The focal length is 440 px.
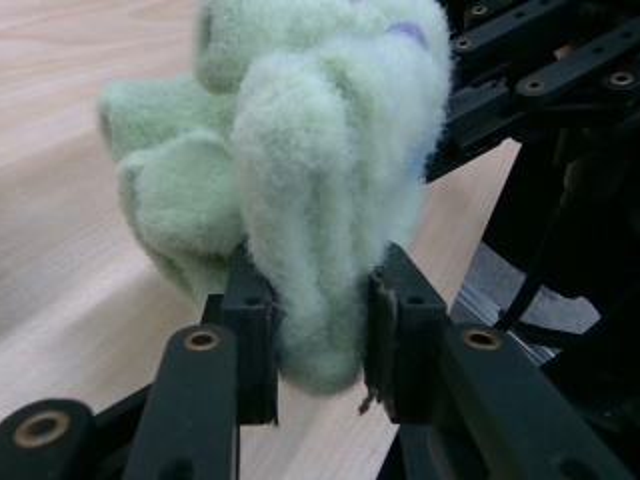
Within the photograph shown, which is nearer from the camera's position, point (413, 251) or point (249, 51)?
point (249, 51)

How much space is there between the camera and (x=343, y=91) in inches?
2.92

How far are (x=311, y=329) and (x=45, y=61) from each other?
20.4cm

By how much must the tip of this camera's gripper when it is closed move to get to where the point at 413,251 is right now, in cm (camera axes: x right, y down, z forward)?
(5.5, -0.1, 14.6)

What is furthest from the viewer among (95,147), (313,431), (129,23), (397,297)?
(129,23)

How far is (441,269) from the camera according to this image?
0.864ft

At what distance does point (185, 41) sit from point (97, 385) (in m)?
0.215

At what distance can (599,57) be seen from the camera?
14.1 cm

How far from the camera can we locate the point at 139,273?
165 millimetres

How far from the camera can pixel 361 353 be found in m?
0.090

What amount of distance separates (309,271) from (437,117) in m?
0.043

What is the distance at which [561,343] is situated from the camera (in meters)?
1.379

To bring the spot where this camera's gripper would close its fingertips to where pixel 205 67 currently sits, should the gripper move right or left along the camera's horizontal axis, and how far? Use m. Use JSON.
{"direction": "left", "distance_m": 0.023}

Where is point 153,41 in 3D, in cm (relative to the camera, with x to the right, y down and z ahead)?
(-9.9, -11.9, 24.9)

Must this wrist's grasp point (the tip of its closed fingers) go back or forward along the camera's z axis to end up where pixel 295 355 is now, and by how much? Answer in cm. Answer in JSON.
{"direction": "back", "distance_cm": 2.8}

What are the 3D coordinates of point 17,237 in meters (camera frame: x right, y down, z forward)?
(-0.111, -0.001, 0.148)

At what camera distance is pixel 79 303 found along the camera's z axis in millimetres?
147

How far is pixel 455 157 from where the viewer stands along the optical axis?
0.485 feet

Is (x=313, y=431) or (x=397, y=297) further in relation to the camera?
(x=313, y=431)

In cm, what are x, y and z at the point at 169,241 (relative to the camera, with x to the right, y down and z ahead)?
(-3.1, 0.0, 8.7)

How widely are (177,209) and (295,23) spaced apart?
0.044m

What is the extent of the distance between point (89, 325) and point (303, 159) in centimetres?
11.6

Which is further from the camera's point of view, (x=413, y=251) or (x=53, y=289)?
(x=413, y=251)

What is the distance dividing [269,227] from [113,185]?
0.132m

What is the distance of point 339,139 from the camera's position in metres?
0.074

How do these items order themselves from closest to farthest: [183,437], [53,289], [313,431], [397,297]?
[183,437], [397,297], [53,289], [313,431]

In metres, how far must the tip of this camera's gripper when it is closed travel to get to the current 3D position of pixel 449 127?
0.064
